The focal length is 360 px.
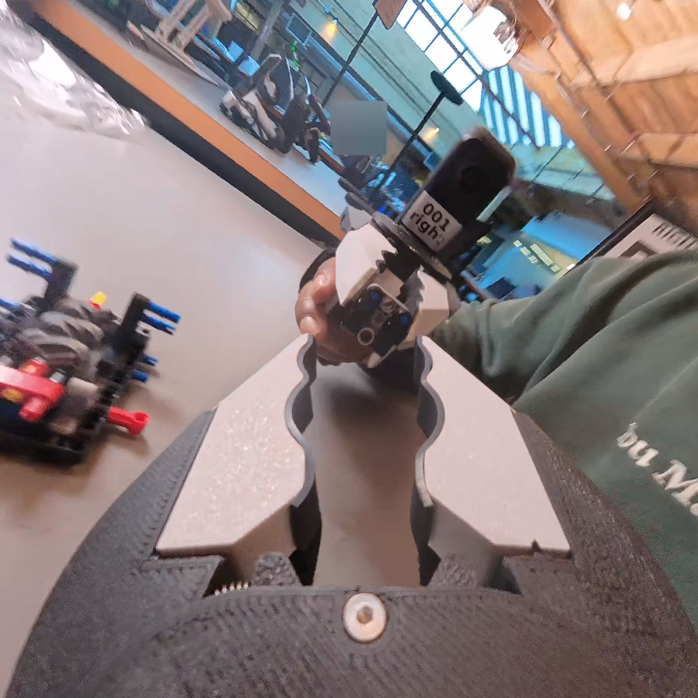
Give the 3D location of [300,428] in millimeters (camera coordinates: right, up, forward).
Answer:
(-14, -24, 105)

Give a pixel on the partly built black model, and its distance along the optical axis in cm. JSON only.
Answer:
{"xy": [42, 361], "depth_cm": 14.6}

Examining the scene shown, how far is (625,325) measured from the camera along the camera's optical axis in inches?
11.41

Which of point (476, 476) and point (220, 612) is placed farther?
point (476, 476)

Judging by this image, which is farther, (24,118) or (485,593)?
(24,118)

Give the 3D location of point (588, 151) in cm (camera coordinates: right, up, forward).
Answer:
(313.8, 256.0, 469.5)

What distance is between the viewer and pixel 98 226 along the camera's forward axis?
11.46 inches

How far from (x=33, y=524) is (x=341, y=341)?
17.7cm

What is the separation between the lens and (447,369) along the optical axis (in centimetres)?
10.9

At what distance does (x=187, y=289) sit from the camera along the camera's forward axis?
301mm

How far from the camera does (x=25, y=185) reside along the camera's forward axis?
275 mm

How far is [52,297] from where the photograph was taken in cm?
18.1

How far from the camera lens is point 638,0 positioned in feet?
10.831

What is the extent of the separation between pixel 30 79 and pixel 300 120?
56.1 cm

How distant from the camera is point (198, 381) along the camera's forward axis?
228 millimetres

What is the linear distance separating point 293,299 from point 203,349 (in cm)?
17.8

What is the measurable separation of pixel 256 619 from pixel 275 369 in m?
0.071

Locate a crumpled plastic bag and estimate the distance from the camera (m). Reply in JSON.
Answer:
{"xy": [10, 70], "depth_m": 0.362}

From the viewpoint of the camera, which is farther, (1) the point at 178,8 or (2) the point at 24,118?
(1) the point at 178,8
